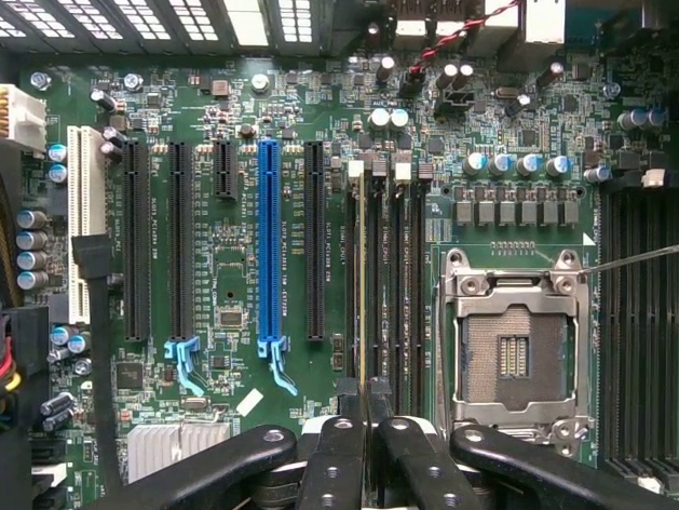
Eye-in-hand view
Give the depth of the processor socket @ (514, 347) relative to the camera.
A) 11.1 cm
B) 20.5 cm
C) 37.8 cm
B
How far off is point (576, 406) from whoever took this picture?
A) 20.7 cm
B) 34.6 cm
A
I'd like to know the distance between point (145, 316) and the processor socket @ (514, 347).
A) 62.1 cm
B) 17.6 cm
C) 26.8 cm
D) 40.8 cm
B
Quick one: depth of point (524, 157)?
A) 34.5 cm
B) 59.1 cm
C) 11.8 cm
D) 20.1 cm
D
